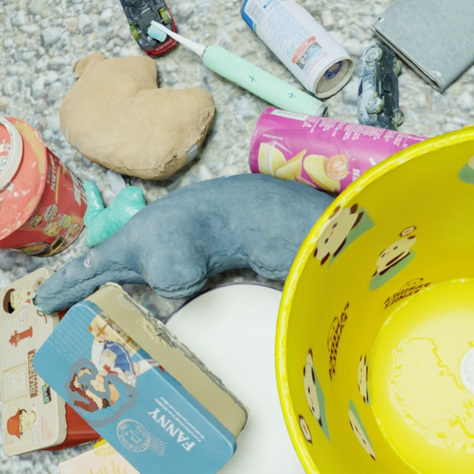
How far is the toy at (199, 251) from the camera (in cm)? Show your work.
Edge pixels: (34, 300), (331, 198)
True size ~ 28.9 cm
Size in pixels = sqrt((331 - 34)**2 + (300 - 198)**2) = 314 px
Focal length ~ 600 px
Distance from the camera = focal length * true size / size in pixels = 600 * 28.9 / 314 = 55.2 cm
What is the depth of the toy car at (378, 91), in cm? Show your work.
Edge pixels: (378, 43), (381, 128)
True size ~ 8.3 cm
Size in pixels = sqrt((381 - 378)**2 + (128 - 43)**2) = 85 px
Distance from the camera = focal length * true size / size in pixels = 600 * 8.3 / 85 = 58.6 cm
